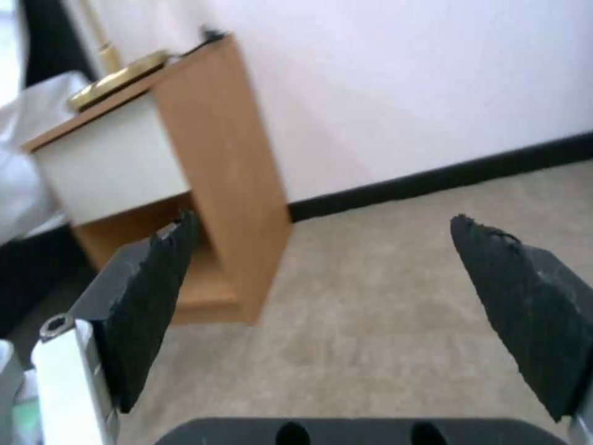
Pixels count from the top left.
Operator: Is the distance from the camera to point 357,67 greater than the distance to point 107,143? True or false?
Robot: true
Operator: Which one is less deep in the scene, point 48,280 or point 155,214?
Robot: point 48,280
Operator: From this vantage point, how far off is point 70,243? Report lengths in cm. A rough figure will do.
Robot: 80
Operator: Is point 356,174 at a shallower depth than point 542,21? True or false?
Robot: false
